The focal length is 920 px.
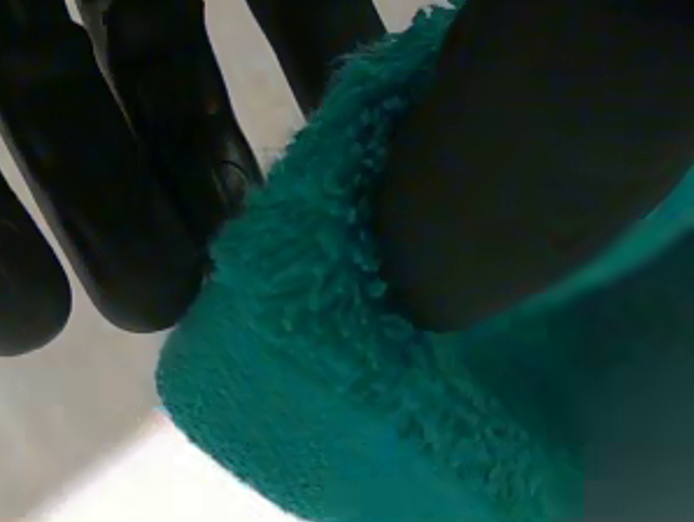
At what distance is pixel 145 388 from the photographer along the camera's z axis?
2.020ft

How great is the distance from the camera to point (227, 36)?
1.951 ft

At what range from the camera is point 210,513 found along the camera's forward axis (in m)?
0.441

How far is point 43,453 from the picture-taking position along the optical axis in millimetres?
602
